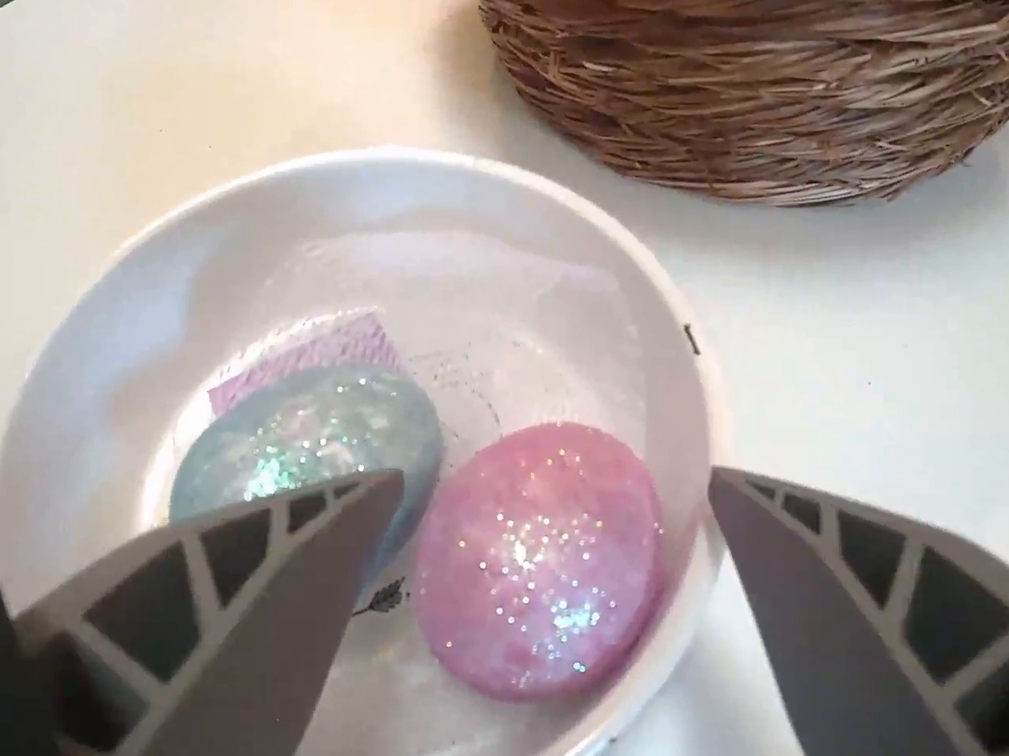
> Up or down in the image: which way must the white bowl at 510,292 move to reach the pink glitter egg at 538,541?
Down
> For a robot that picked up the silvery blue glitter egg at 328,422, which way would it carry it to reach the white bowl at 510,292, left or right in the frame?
Right
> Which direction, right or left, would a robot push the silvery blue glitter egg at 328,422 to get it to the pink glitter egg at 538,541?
Right
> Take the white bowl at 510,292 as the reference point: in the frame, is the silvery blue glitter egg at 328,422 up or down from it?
Down
